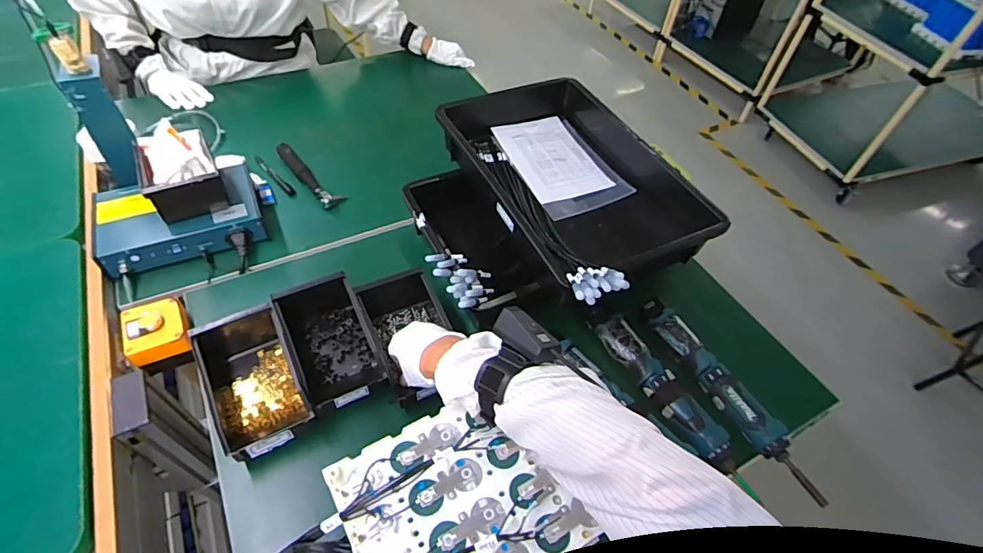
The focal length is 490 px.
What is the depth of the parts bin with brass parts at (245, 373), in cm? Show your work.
Edges: (224, 318), (271, 437)
True span across the view ≈ 16.6 cm
Apparent span = √((271 - 224)² + (437 - 318)²) = 128 px
Depth = focal length × true span / apparent span = 490 × 16.6 / 128 = 63.5 cm
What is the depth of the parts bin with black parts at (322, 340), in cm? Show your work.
Edges: (307, 284), (348, 393)
True span across the view ≈ 16.3 cm
Apparent span = √((348 - 307)² + (393 - 284)²) = 116 px
Depth = focal length × true span / apparent span = 490 × 16.3 / 116 = 68.9 cm
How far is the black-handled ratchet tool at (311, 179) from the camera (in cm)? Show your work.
Edges: (276, 146), (339, 204)
True span across the view ≈ 16.3 cm
Apparent span = √((339 - 276)² + (204 - 146)²) = 86 px
Depth = focal length × true span / apparent span = 490 × 16.3 / 86 = 92.9 cm
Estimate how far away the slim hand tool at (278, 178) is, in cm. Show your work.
Edges: (254, 158), (295, 195)
True span across the view ≈ 10.6 cm
Apparent span = √((295 - 254)² + (195 - 158)²) = 55 px
Depth = focal length × true span / apparent span = 490 × 10.6 / 55 = 94.4 cm
